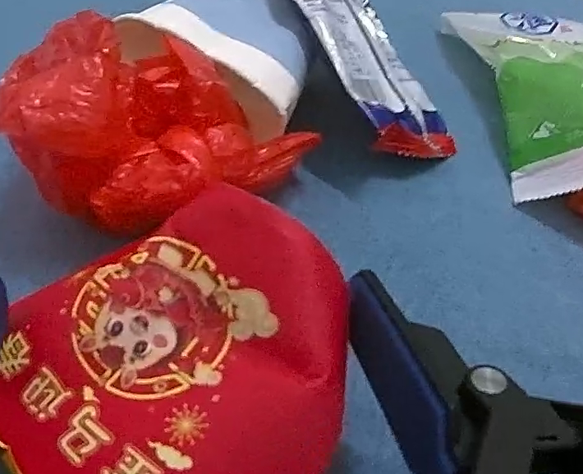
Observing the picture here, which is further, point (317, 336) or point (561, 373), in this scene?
point (561, 373)

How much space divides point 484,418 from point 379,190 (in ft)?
0.419

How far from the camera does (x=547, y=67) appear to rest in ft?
0.722

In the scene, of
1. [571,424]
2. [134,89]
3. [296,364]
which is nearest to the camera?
[571,424]

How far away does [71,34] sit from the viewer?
13.1cm

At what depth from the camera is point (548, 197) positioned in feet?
0.700

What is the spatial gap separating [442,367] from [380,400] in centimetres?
1.9

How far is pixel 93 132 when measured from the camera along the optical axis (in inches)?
4.90

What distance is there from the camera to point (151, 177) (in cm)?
13.9

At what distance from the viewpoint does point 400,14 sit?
304 millimetres

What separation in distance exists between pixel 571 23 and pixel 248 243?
28.1cm

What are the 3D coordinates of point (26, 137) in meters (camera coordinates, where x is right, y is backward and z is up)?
(-0.069, -0.117, 0.025)

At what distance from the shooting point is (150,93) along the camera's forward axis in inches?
5.63

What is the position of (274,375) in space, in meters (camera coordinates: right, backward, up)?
(-0.002, -0.099, -0.028)

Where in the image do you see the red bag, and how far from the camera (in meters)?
(117, 138), 0.135 meters

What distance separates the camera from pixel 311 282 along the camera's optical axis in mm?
106

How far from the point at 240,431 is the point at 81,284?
0.051 m

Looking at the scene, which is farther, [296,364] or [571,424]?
[296,364]

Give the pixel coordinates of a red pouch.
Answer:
(175, 401)
